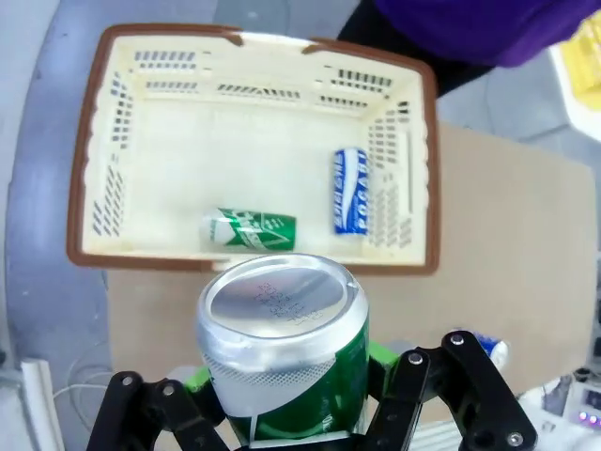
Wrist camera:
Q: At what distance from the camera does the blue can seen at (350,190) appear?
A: 49.6 centimetres.
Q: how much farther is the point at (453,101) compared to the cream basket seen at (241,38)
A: 130.9 centimetres.
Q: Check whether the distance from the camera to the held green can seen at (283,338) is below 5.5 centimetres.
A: No.
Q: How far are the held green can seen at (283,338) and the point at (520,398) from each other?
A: 105.9 centimetres.
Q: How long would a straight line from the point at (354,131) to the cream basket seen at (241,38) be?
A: 28.0 centimetres.
